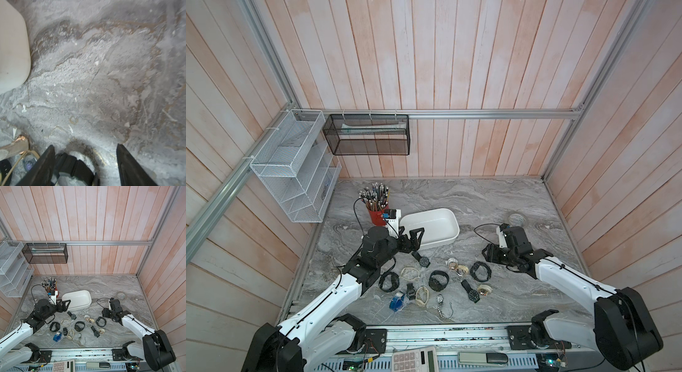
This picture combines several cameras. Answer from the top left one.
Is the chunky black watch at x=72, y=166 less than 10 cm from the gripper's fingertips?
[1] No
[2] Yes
[2] Yes
